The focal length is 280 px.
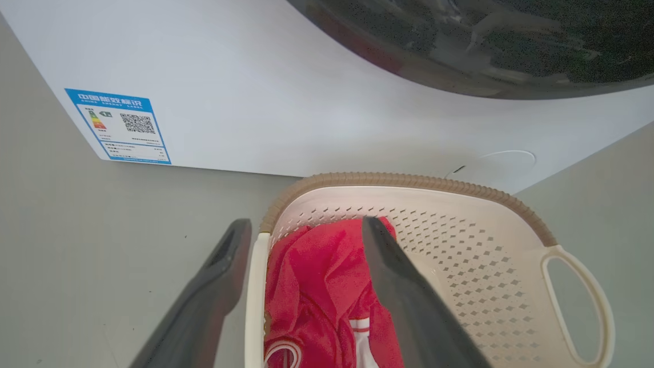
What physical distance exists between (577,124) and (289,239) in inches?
13.74

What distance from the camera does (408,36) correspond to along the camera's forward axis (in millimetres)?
207

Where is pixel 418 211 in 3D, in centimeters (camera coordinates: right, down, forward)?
(10.5, 3.2, 32.6)

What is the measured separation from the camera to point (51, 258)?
27.4 centimetres

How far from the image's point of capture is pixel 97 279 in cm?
28.0

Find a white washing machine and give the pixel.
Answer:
[231,72]

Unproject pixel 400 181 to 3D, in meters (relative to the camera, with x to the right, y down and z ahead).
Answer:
(0.072, -0.003, 0.280)

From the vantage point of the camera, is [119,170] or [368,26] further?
[119,170]

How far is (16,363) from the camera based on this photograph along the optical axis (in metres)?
0.221

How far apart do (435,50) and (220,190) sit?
0.301 metres

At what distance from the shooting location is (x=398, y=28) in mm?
202

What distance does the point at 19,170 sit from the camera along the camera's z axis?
0.303m

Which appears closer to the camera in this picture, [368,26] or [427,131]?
[368,26]

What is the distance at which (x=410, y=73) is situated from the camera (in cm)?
23.2

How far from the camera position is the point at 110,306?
0.272 metres

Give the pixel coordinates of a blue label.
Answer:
(117, 127)

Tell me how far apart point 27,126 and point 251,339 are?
420 mm

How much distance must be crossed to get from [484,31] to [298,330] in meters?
0.275
